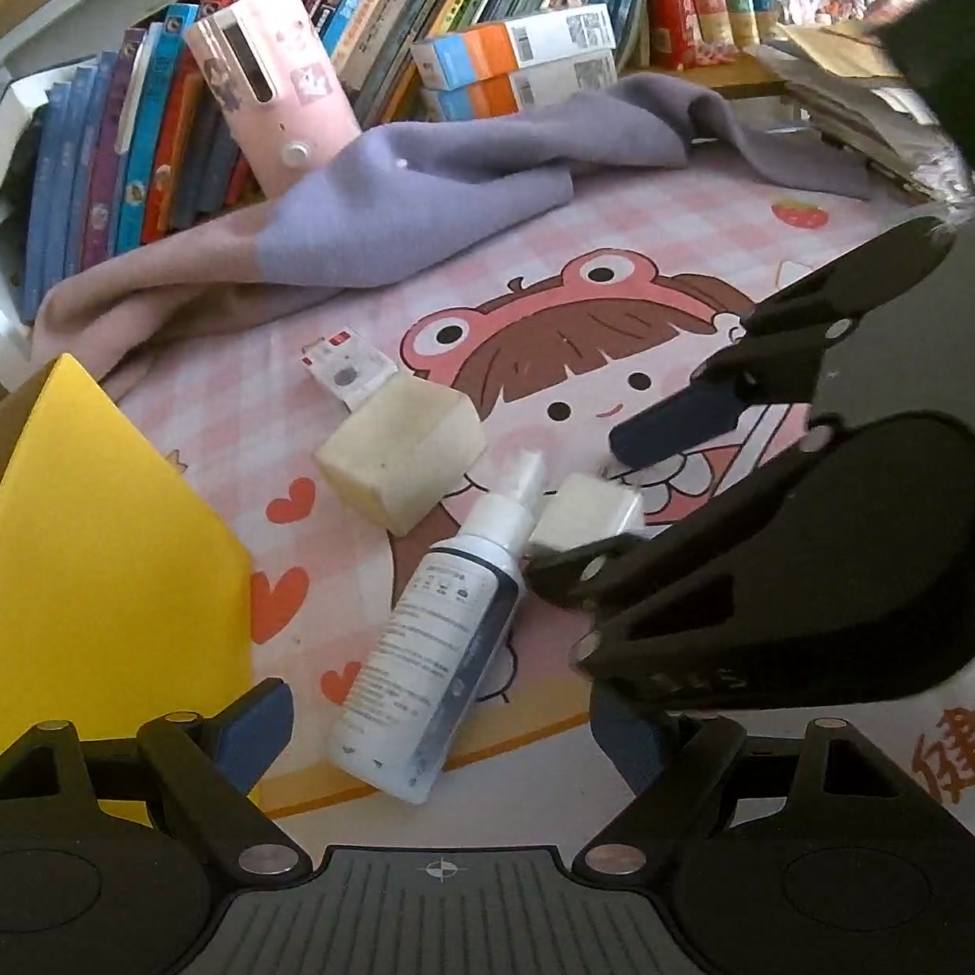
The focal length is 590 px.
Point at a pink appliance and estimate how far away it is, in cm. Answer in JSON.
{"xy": [277, 90], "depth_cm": 28.3}
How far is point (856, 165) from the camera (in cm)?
27.4
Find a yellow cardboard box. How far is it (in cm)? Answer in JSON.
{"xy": [86, 550], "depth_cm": 13.6}
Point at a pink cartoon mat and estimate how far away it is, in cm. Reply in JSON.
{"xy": [601, 232], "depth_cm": 29.6}
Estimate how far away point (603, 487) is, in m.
0.175
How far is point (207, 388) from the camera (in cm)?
32.3
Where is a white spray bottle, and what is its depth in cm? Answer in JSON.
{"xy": [434, 630], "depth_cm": 15.8}
